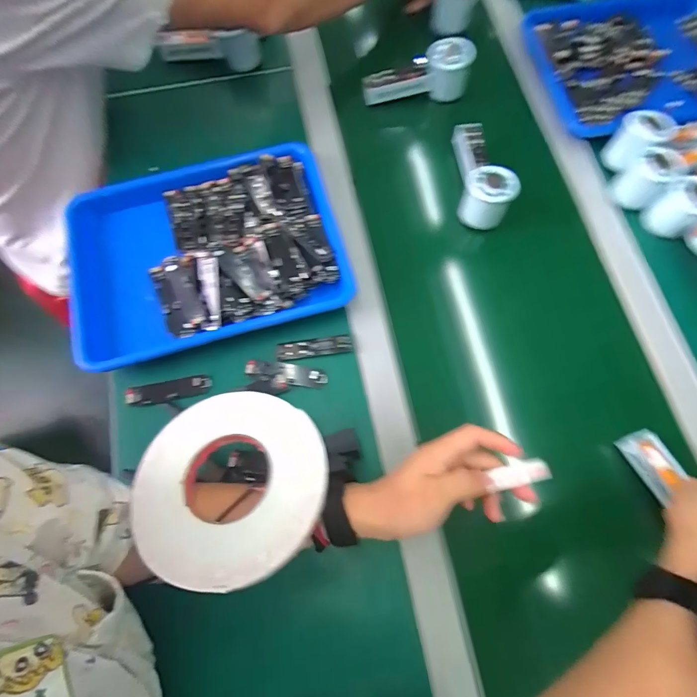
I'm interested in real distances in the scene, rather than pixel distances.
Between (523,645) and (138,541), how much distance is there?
47.2 centimetres

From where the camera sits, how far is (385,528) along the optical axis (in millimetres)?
338

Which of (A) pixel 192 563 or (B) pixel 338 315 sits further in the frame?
(B) pixel 338 315

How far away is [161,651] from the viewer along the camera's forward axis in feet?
1.396

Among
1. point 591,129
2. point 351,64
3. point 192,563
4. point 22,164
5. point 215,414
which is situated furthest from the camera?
point 351,64

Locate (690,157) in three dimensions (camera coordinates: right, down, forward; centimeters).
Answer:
(46.1, -25.8, 53.8)

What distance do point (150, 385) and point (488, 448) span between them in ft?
1.243

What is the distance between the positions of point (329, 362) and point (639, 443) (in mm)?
357

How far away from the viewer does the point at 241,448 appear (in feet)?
1.476

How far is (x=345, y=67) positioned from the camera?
2.300 ft

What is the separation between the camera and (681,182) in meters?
0.495

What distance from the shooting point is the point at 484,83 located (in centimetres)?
59.6

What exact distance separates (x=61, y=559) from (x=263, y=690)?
26.2cm

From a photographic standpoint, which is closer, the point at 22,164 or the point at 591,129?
the point at 22,164

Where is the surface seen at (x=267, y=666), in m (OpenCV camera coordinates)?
(-0.086, 0.338, 0.425)

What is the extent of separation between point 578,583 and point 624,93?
69.9cm

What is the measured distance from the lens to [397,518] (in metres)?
0.335

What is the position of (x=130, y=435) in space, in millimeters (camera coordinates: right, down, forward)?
(-252, 101, 460)

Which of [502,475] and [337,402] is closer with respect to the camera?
[502,475]

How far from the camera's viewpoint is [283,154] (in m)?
0.547

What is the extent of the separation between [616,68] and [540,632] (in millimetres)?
802

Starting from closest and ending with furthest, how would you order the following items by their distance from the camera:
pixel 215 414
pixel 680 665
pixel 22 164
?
pixel 680 665
pixel 215 414
pixel 22 164

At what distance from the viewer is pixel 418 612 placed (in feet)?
1.457
